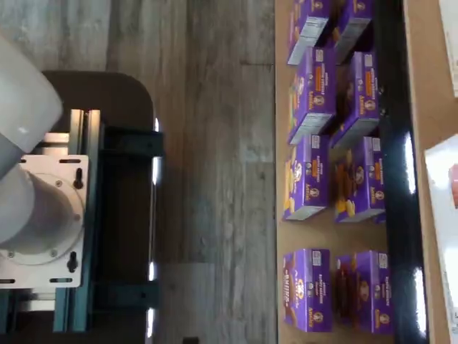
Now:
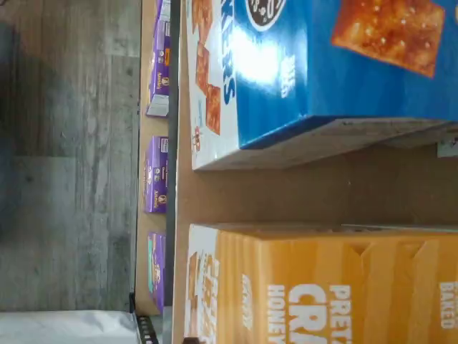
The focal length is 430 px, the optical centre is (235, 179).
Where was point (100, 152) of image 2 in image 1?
[237, 256]
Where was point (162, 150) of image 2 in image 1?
[314, 263]
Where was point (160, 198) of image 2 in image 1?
[315, 316]
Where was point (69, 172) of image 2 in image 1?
[209, 278]
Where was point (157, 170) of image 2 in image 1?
[311, 285]
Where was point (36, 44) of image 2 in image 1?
[179, 157]
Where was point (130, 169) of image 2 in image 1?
[266, 274]
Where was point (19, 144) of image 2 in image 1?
[164, 251]
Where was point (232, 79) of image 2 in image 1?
out of view
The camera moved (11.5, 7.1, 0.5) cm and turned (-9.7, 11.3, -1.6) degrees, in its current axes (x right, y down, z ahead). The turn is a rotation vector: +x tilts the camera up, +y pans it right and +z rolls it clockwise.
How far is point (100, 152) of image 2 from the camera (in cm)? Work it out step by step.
Same point in image 1: (237, 256)
Lens distortion: small
Corrected for the turn = (237, 256) rotated by (9.7, -11.3, 1.6) degrees = (150, 182)
Disparity in x = 150 − 100 = 50 px
Pixels from centre = 150 − 235 = -85 px
Depth = (focal length × move right − pixels from centre × move ahead) ÷ disparity = (430 × 11.5 − (-85) × 0.5) ÷ 50 = (4945 − (-42.5)) ÷ 50 = 4987.5 ÷ 50 = 99.8 cm
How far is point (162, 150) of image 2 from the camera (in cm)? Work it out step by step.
Same point in image 1: (314, 263)
Lens distortion: small
Corrected for the turn = (314, 263) rotated by (9.7, -11.3, 1.6) degrees = (226, 189)
Disparity in x = 226 − 162 = 64 px
Pixels from centre = 226 − 235 = -9 px
Depth = (focal length × move right − pixels from centre × move ahead) ÷ disparity = (430 × 11.5 − (-9) × 0.5) ÷ 64 = (4945 − (-4.5)) ÷ 64 = 4949.5 ÷ 64 = 77.3 cm
